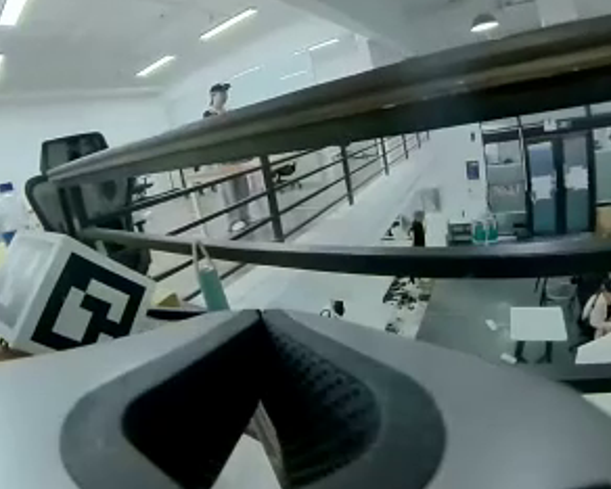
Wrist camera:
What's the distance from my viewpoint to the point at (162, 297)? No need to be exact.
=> 50 cm
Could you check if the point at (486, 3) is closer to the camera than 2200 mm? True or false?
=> false
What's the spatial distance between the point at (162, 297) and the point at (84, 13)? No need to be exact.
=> 541 cm
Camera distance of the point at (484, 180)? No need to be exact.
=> 661 cm
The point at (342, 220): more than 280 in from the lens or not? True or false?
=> false
